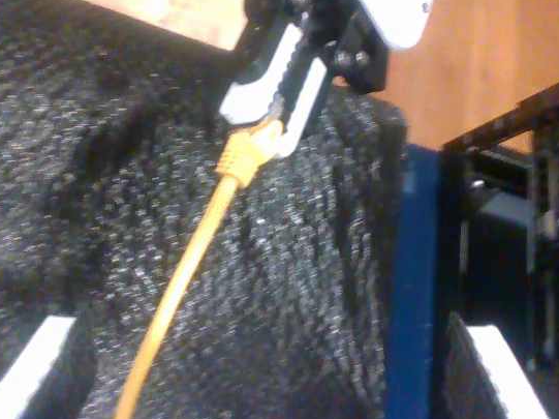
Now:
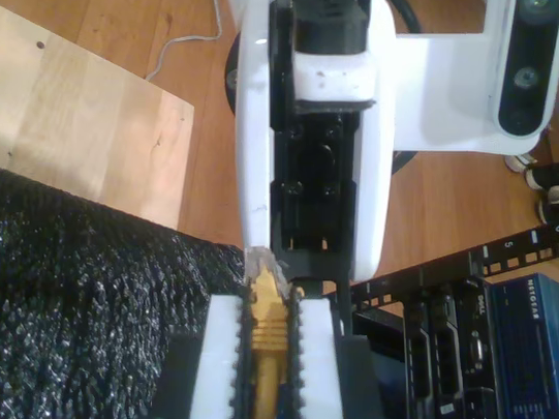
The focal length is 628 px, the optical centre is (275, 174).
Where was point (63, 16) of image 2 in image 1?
out of view
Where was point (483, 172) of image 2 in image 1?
out of view
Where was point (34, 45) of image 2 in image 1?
out of view
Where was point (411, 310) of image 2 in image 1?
[538, 135]
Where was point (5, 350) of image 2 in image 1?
[165, 165]
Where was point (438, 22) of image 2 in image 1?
out of view
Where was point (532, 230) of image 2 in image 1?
out of view
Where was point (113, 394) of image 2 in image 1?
[254, 205]
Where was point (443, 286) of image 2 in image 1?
out of view
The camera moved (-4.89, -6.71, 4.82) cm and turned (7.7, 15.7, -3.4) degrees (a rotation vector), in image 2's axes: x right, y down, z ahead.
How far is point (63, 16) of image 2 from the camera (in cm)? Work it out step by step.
In image 1: out of view, so can't triangulate
Depth by eye: about 169.2 cm
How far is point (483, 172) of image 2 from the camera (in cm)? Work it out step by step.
In image 1: out of view, so can't triangulate
Depth by eye: about 269.0 cm
